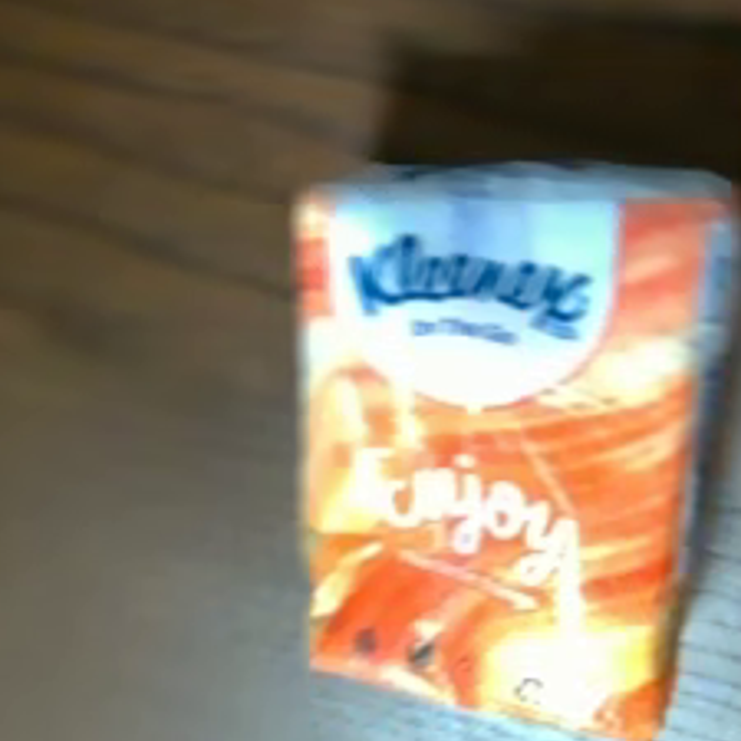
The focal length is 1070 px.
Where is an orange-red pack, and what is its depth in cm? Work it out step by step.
Pixel: (518, 284)
Edges: (486, 710), (520, 164)
Size in pixels = sqrt((520 - 486)^2 + (710 - 164)^2) = 547 px
Physical size: about 7.1 cm
Distance = focal length * physical size / size in pixels = 1070 * 7.1 / 547 = 13.9 cm
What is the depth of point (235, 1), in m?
0.16
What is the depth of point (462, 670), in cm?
14.4
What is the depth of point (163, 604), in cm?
20.7
